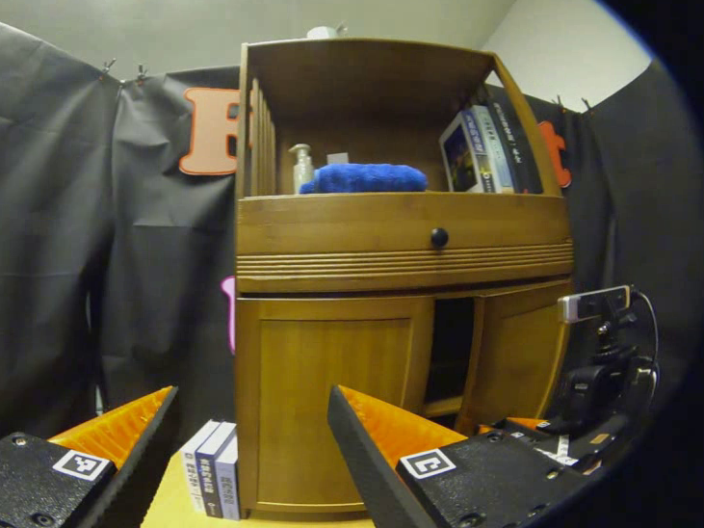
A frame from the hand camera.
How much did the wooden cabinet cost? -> The photo can't show what the cabinet cost, so I can't tell.
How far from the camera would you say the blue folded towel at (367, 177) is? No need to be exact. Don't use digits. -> Four hundred fifty millimetres.
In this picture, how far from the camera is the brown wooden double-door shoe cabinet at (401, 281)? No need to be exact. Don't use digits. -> Four hundred six millimetres.
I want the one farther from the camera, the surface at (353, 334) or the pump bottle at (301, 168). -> The pump bottle at (301, 168).
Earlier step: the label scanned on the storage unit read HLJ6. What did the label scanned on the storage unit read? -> HLJ6
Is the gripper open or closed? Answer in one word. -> Open
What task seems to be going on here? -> Opening or closing a cabinet door
